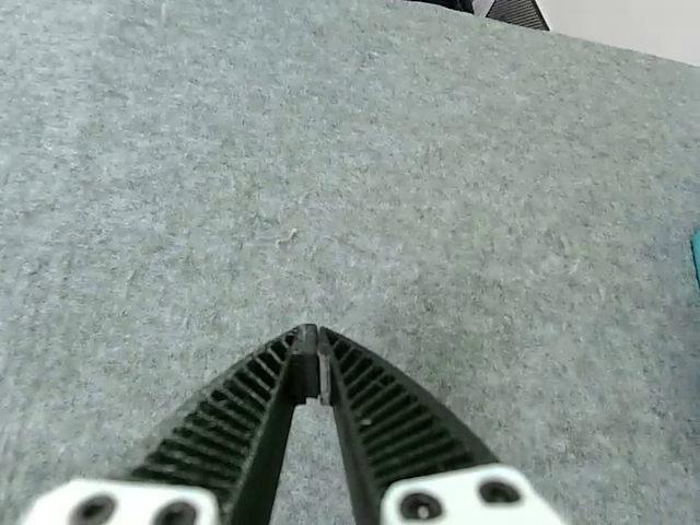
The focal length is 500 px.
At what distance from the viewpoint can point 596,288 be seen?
345 mm

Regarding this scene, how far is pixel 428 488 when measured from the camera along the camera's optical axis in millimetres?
73

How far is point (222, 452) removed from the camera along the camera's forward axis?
88mm

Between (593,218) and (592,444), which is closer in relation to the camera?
(592,444)

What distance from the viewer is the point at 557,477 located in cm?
27.5

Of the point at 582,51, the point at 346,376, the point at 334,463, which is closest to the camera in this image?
the point at 346,376

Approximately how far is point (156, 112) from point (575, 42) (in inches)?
16.08

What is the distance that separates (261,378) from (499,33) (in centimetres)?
47.5

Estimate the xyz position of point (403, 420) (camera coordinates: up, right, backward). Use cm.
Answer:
(-3.1, 1.2, -9.5)

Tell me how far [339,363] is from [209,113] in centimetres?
26.8

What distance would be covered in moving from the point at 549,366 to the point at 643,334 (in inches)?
3.05

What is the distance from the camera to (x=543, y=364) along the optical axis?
30.9 centimetres

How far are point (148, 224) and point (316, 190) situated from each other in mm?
113

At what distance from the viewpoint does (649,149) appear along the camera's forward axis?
43.2 cm

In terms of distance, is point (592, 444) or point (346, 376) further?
point (592, 444)

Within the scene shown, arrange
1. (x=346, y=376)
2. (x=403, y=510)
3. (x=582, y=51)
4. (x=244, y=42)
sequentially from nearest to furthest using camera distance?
1. (x=403, y=510)
2. (x=346, y=376)
3. (x=244, y=42)
4. (x=582, y=51)

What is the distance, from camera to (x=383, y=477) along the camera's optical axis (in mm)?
81

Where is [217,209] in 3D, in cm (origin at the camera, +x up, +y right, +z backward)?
(3.0, -7.5, -31.1)

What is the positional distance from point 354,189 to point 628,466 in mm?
238

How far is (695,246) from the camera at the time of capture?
1.208 feet

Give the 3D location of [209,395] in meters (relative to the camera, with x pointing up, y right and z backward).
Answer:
(-0.028, -0.026, -0.103)

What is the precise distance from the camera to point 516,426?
287 millimetres

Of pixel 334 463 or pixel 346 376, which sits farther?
pixel 334 463
